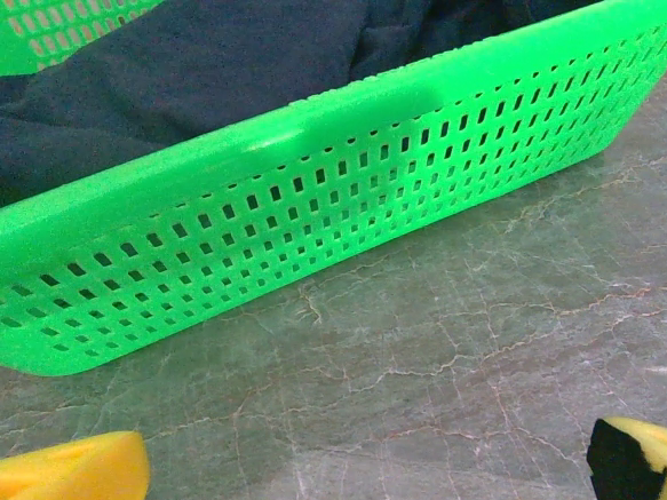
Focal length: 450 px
Camera stays still; the green basket at pixel (108, 256) moves. Right or left to be horizontally centred?
Answer: right
Toward the green basket at pixel (108, 256): does the navy cloth at pixel (195, 68) go closer to the camera or farther from the camera?
Answer: closer
As seen in this image, should the gripper go up or down to move toward the navy cloth at pixel (195, 68)?
Answer: up
gripper right or left of the navy cloth at pixel (195, 68)?
Answer: right
